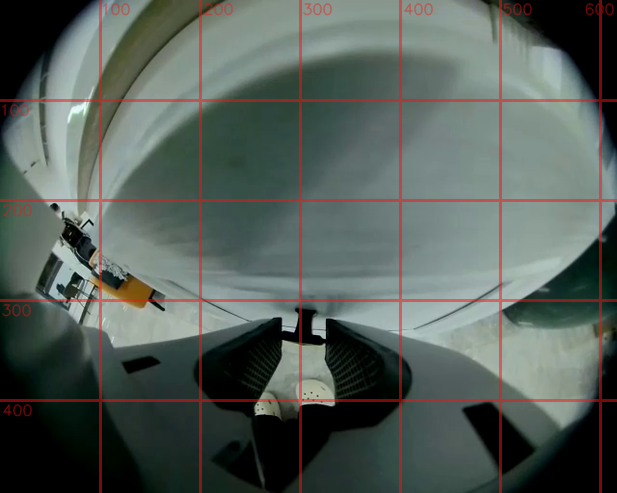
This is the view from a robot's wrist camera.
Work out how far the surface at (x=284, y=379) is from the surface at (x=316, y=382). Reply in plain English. 0.13 meters
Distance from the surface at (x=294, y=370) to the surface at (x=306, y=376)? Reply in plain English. The distance is about 0.05 meters.
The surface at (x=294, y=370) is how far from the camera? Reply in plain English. Somewhere near 0.48 meters.
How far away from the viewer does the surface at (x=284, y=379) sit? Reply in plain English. 0.46 meters from the camera.
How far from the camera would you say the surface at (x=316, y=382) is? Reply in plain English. Depth: 0.44 meters.
